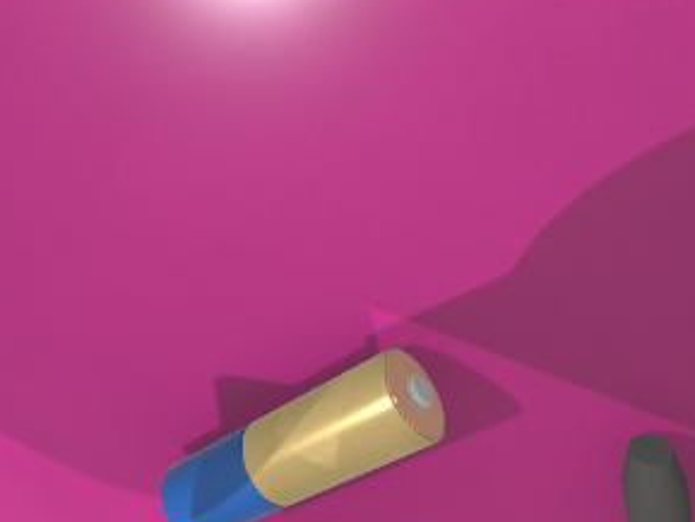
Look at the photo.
Query: Say which is more distant from the camera: the point at 20,203 or the point at 123,491.
Result: The point at 123,491.
Query: The battery at pixel 306,446 from the point at 20,203, distance?
Result: 5.6 centimetres.
Query: Tell me how far into the scene the point at 183,321 sits, measured from the camera.
Result: 10.6 centimetres.
Query: Let me check the distance from the point at 123,491 to the point at 121,275.
Result: 5.6 centimetres.
Query: Where along the depth axis is the battery at pixel 306,446, counting from the camera?
Result: 10.0 centimetres.
Query: At what distance from the camera does the point at 121,275 appear?
Result: 10.2 centimetres.
